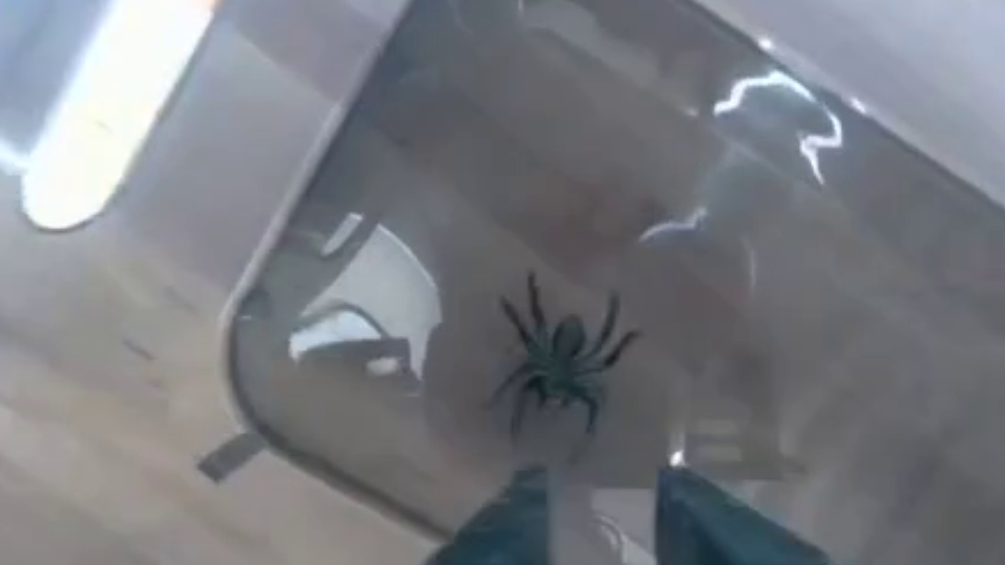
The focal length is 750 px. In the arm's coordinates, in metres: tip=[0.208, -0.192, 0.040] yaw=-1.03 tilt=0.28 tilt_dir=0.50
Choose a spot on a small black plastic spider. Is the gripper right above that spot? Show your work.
Small black plastic spider: pixel (556, 377)
Spot straight below the gripper: (587, 439)
Gap right in the picture ≈ -0.007 m
Gap up in the picture ≈ 0.014 m
Picture right, in the arm's axes = (cos(yaw), sin(yaw)) = (cos(-1.03), sin(-1.03)) = (0.515, -0.857)
Picture up, in the arm's axes = (-sin(yaw), cos(yaw)) = (0.857, 0.515)
Move = gap right · picture right + gap up · picture up = -0.007 · (0.515, -0.857) + 0.014 · (0.857, 0.515) = (0.008, 0.013) m
New position = tip + move = (0.208, -0.192) + (0.008, 0.013) = (0.216, -0.179) m
Distance to move = √(0.008² + 0.013²) = 0.015 m
Lined up (within 0.02 m)? 0.015 < 0.02, so yes
